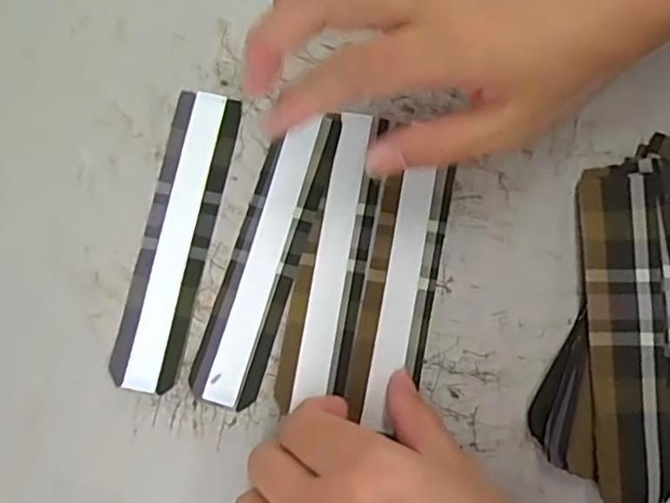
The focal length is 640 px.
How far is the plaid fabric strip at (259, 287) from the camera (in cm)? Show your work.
Endpoints: (311, 122), (216, 404)
Physical span ≈ 13.8 cm
Span in pixels = sqrt((311 - 216)^2 + (404 - 122)^2) = 298 px
Distance = focal length * physical span / span in pixels = 640 * 13.8 / 298 = 29.6 cm
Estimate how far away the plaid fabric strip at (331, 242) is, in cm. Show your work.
Endpoints: (353, 113), (300, 402)
Physical span ≈ 13.6 cm
Span in pixels = sqrt((353 - 300)^2 + (402 - 113)^2) = 294 px
Distance = focal length * physical span / span in pixels = 640 * 13.6 / 294 = 29.6 cm
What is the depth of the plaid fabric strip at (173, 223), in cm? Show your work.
Endpoints: (215, 93), (137, 392)
Physical span ≈ 14.6 cm
Span in pixels = sqrt((215 - 137)^2 + (392 - 93)^2) = 309 px
Distance = focal length * physical span / span in pixels = 640 * 14.6 / 309 = 30.2 cm
